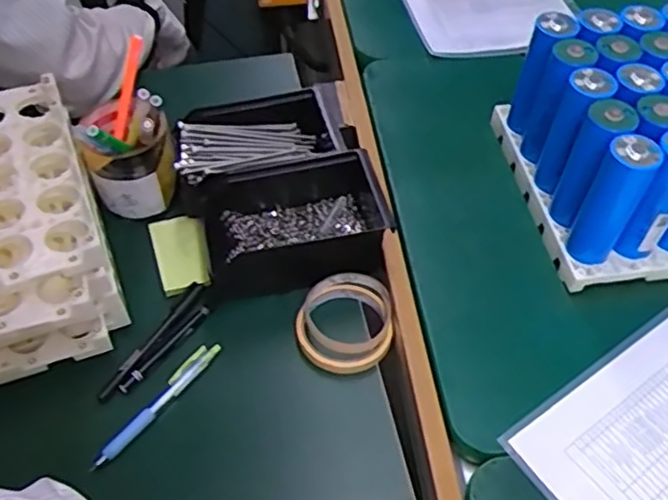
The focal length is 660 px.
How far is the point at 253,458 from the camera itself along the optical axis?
73.3cm

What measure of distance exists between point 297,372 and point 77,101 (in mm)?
410

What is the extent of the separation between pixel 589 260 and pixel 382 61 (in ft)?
1.218

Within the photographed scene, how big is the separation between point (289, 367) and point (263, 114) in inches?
10.99

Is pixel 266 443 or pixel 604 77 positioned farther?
pixel 266 443

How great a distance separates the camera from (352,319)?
0.661 metres

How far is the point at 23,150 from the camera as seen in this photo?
22.70 inches

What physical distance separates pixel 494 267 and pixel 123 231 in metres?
0.389

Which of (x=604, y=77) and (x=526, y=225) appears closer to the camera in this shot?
(x=604, y=77)

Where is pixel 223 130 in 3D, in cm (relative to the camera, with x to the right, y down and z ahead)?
(-11.9, -12.9, 71.9)

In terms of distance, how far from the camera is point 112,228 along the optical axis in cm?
71.3

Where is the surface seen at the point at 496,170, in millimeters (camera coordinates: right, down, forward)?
(172, -84, 705)

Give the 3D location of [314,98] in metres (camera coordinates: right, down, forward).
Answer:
(-0.021, -0.166, 0.725)

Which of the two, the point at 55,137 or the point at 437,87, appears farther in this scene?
the point at 437,87

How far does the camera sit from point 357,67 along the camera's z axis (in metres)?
0.808

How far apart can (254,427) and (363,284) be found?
0.671 ft

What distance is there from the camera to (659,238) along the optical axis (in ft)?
1.925

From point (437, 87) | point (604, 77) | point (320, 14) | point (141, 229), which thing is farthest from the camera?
point (320, 14)

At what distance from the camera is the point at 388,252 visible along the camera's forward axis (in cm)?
61.9

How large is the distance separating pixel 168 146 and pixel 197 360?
0.733 feet

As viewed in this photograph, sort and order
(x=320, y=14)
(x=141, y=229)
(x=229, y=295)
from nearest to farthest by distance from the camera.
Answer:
(x=229, y=295) < (x=141, y=229) < (x=320, y=14)

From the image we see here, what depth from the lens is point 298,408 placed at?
0.725 m

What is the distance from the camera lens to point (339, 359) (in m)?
0.609
